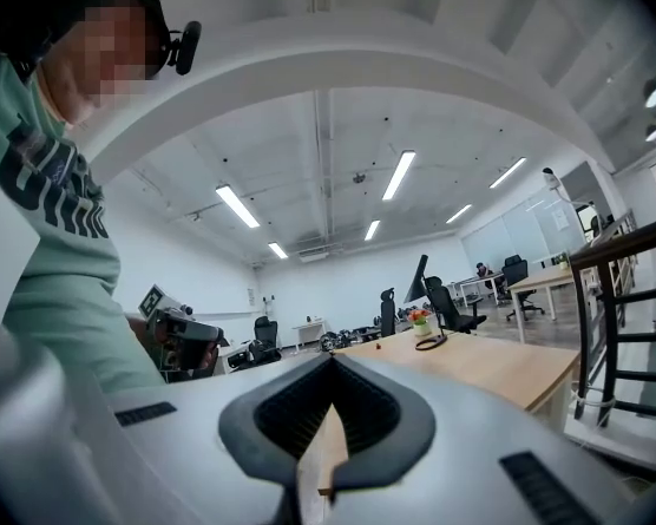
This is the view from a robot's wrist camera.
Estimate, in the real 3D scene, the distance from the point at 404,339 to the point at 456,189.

6.04 metres

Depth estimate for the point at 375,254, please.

6.17 metres

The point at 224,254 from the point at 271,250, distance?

1.69 metres

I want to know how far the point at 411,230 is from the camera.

6.14 metres

